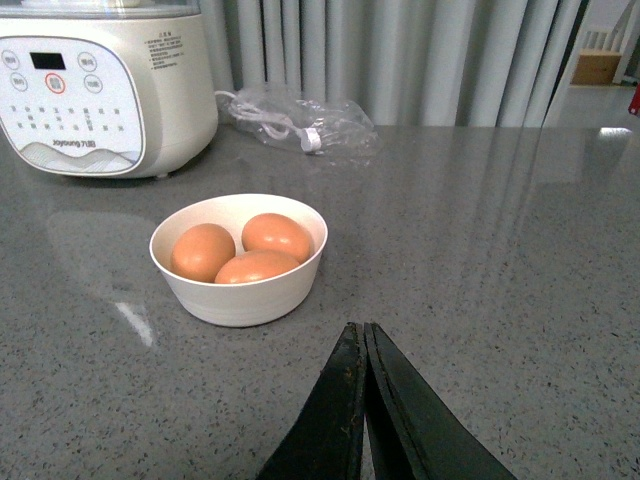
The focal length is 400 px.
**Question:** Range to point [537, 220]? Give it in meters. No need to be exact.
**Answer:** About 0.39 meters.

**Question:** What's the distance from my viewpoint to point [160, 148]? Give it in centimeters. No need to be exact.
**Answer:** About 42 centimeters.

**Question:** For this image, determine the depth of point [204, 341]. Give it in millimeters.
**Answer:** About 251 millimeters.

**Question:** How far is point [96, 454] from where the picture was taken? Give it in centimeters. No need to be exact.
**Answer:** About 19 centimeters.

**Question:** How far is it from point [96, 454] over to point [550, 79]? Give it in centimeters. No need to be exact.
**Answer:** About 75 centimeters.

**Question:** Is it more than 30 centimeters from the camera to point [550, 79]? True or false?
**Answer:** True.

